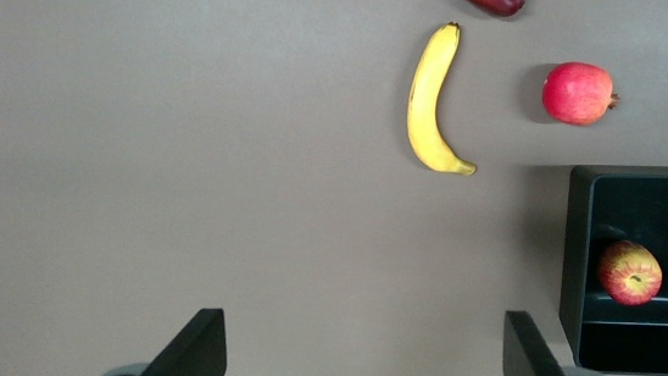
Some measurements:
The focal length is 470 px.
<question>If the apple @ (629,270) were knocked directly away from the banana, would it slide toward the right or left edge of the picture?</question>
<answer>right</answer>
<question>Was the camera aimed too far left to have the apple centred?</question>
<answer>yes</answer>
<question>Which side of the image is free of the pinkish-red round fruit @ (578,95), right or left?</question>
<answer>left</answer>
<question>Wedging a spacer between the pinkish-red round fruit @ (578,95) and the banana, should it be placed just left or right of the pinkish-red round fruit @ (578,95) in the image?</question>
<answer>left</answer>
